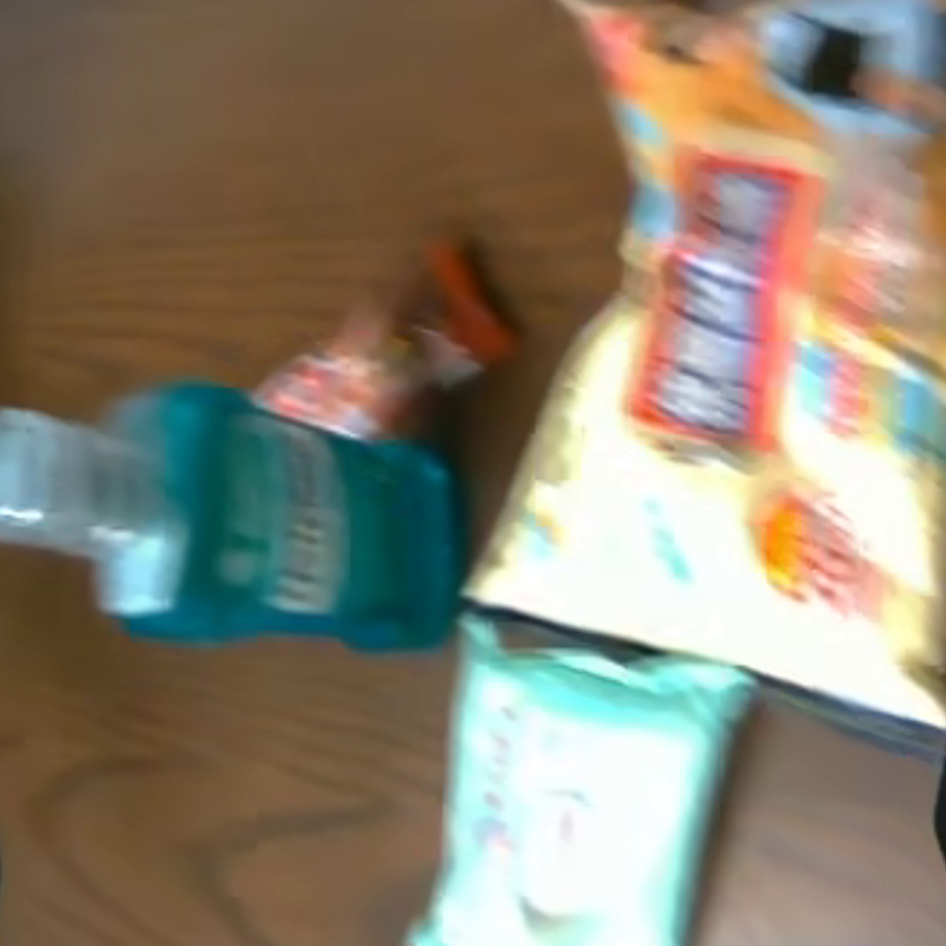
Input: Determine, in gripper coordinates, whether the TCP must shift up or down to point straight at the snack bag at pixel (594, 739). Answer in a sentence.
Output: For pointing at the snack bag at pixel (594, 739), the required vertical shift in the gripper's own frame is down.
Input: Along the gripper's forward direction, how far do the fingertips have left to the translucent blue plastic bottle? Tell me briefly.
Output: Around 6.2 in to go.
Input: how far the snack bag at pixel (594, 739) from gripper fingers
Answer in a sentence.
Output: The fingertips are 6.8 in from the snack bag at pixel (594, 739).
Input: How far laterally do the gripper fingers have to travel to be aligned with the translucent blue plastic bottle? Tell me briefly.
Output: 1.9 in left, approximately.
